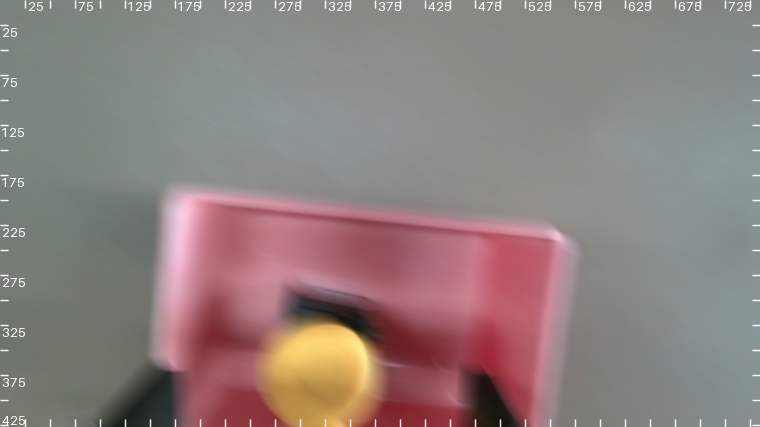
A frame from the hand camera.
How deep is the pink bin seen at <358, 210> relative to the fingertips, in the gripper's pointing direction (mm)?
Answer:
20
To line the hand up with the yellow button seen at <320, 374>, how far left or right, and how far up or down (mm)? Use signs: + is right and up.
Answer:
(-2, 3)
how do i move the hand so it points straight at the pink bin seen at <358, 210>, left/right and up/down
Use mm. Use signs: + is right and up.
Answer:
(11, 56)
